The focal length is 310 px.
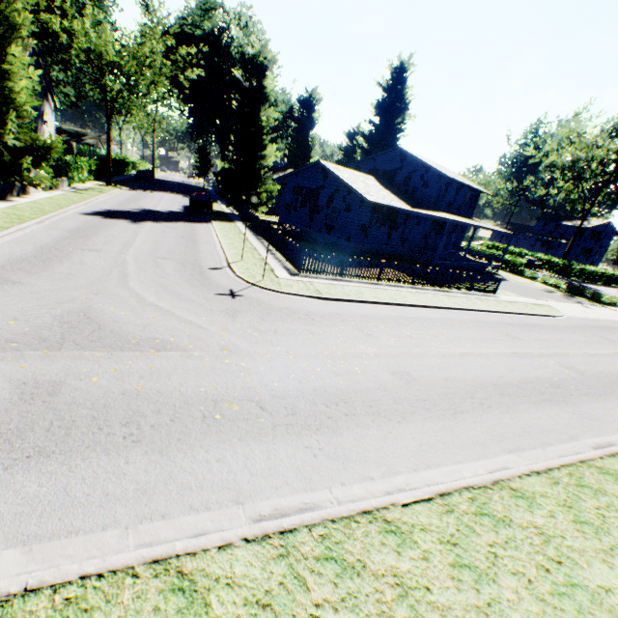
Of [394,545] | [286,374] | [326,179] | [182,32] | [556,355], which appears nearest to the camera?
[394,545]

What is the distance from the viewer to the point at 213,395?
6.18 meters

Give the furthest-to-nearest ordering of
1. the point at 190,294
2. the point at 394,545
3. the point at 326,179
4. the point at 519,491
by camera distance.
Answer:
the point at 326,179, the point at 190,294, the point at 519,491, the point at 394,545

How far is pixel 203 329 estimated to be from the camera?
337 inches

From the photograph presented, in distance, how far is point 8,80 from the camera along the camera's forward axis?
661 inches

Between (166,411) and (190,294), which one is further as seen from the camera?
(190,294)

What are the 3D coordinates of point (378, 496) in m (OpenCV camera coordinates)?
(1.08, 2.93, 4.82)

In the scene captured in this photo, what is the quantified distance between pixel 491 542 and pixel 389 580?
1.80 m

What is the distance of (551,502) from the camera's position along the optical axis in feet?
17.3

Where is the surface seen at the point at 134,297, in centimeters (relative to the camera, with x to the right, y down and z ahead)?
(-538, -34, 953)

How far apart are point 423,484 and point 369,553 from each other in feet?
5.85

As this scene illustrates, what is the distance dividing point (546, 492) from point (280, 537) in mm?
4836

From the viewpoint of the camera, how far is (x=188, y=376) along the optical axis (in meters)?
6.58

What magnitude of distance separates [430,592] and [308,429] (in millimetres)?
2852

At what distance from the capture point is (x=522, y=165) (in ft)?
257

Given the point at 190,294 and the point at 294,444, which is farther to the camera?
the point at 190,294

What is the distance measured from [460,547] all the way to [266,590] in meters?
2.68

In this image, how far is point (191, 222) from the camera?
24297 millimetres

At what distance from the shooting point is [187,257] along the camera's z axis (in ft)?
49.2

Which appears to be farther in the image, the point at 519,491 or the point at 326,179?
the point at 326,179

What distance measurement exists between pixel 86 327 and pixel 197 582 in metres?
6.43

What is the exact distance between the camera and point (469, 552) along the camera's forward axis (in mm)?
4172

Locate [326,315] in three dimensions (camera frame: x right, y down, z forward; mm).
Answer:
(672, 236, 11625)
